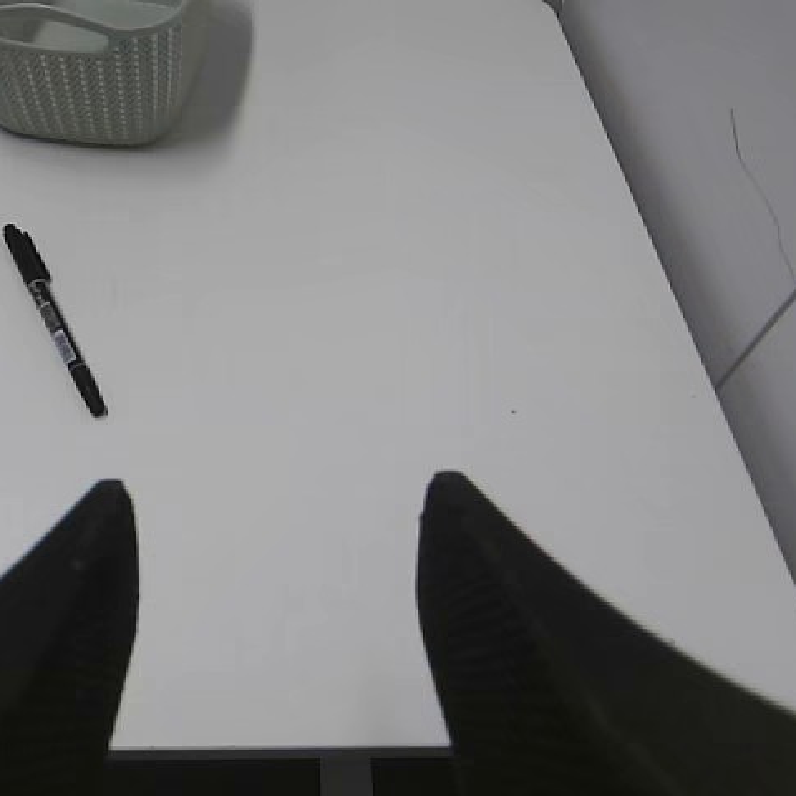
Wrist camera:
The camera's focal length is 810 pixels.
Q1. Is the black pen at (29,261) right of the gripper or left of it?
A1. Left.

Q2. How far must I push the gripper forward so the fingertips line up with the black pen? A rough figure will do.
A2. 0.33 m.

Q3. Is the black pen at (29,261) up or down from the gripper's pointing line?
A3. Down.

